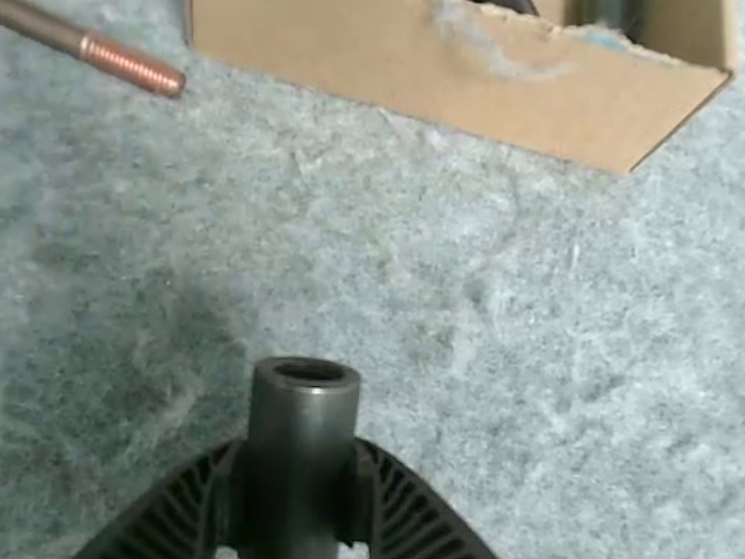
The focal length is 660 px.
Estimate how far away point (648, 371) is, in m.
0.199
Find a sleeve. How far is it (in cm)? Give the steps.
Pixel: (303, 402)
Edge pixels: (232, 468), (355, 468)
Span in pixels = 355 - 232 = 123 px
Physical span: about 2.2 cm
Distance from the camera = focal length * physical span / span in pixels = 660 * 2.2 / 123 = 11.8 cm
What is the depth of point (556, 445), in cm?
18.6
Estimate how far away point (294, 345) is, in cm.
18.1
